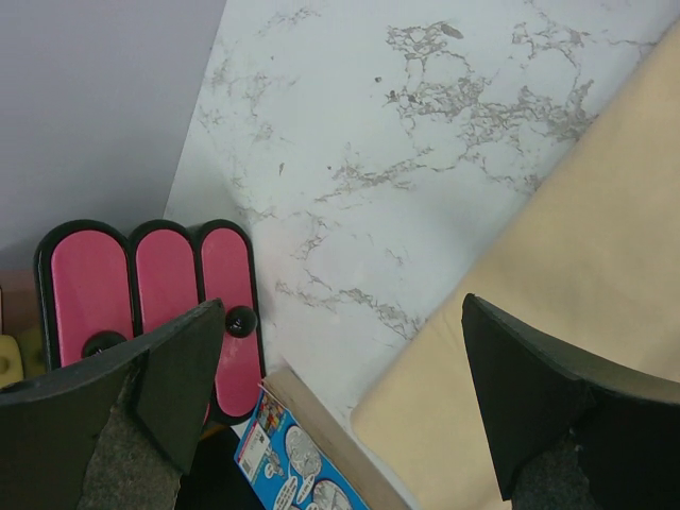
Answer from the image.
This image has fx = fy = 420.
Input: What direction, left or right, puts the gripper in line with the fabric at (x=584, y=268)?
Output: Right, I think.
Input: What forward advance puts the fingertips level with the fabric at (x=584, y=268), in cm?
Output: Roughly 5.9 cm ahead of the tips.
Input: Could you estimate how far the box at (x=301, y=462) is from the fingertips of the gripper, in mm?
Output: 269 mm.
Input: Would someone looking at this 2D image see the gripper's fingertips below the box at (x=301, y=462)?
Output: No.
